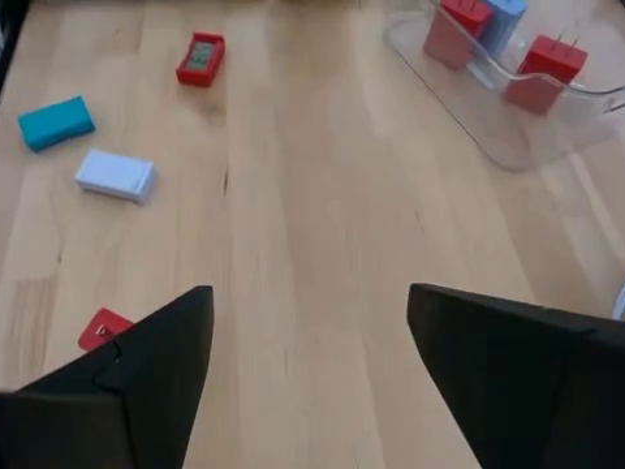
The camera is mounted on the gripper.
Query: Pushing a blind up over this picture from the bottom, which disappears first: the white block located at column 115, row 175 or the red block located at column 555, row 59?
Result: The white block
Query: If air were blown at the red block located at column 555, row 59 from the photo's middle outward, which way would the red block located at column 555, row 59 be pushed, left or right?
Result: Right
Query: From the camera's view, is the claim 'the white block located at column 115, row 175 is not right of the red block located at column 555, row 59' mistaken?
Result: No
